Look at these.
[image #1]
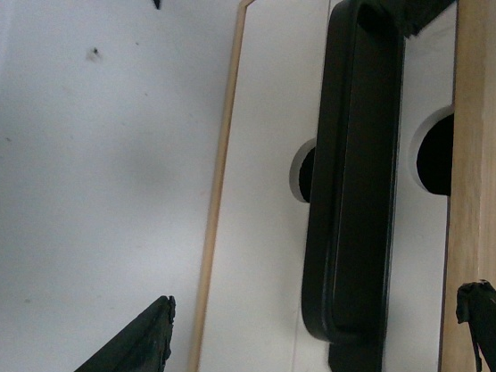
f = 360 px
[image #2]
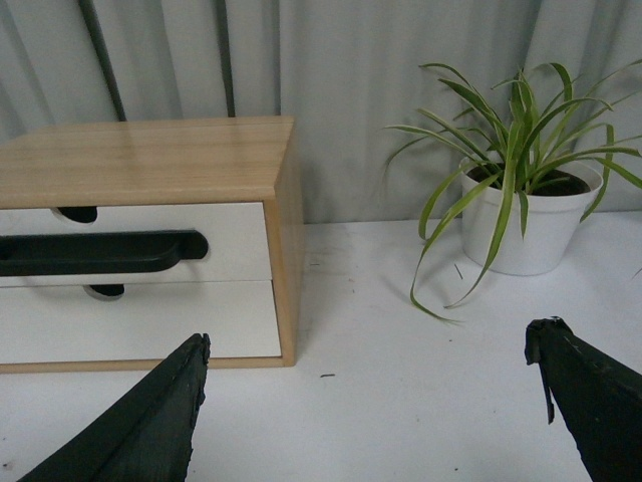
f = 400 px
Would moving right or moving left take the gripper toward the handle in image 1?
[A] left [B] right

B

